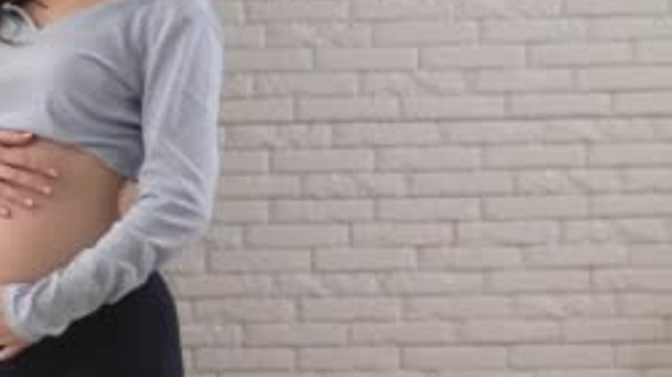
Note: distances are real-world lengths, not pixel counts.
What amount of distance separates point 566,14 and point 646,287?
646 millimetres

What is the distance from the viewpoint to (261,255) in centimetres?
380

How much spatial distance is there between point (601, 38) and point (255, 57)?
79cm

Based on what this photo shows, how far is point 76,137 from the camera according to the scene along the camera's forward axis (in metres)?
1.81

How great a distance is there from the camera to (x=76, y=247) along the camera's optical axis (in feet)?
6.01

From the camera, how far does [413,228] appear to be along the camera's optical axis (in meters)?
3.78

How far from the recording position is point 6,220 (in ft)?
6.04

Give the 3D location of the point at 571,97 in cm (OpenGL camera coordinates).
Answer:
(53, 21, -374)

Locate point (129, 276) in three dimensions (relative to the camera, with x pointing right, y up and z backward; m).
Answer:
(-0.21, -0.09, -1.72)

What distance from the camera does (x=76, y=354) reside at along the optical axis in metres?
1.76

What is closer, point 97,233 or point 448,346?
point 97,233

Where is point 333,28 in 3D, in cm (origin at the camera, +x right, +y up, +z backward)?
(-1, 37, -376)

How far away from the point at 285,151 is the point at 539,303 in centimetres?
68

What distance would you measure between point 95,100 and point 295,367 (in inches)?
81.6

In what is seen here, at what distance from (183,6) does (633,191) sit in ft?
7.04

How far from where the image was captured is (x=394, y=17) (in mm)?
3747

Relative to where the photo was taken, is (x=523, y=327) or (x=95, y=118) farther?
(x=523, y=327)

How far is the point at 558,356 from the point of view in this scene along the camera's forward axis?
3.78 meters

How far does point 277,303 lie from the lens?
380 cm

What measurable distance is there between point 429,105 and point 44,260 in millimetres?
2019

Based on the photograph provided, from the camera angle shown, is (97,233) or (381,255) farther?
(381,255)
